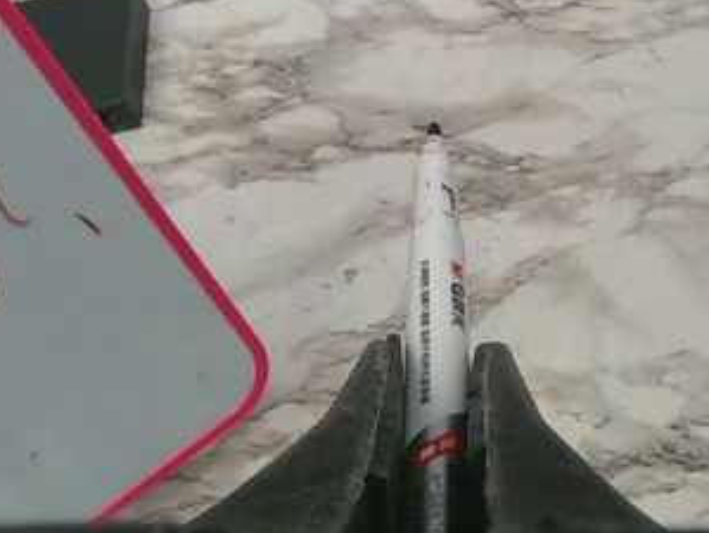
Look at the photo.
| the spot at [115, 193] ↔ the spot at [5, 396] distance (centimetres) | 8.1 |
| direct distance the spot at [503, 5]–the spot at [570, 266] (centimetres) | 18.0 |
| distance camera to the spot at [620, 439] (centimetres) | 36.1 |
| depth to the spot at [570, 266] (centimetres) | 41.0 |
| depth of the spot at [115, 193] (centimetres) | 32.6 |
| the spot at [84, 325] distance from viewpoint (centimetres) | 34.2 |
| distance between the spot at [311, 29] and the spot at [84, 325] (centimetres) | 26.2 |
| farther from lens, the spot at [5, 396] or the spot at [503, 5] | spot at [503, 5] |
